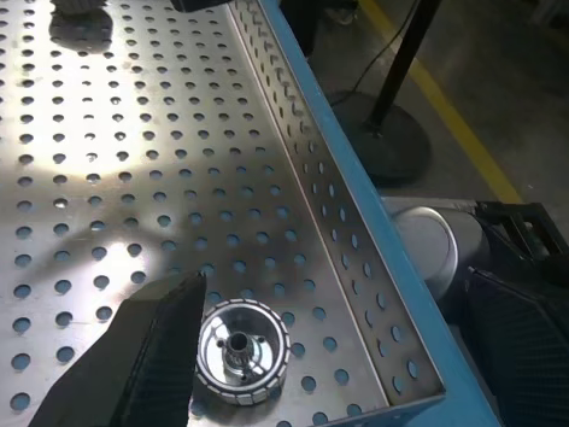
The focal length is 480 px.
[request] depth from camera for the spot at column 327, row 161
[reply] Roughly 23.8 cm.
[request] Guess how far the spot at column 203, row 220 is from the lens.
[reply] Roughly 22.3 cm.
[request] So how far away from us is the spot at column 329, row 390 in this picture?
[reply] Roughly 18.0 cm.
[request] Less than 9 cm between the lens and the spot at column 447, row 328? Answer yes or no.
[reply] No.
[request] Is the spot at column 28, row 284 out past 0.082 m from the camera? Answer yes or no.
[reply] Yes.
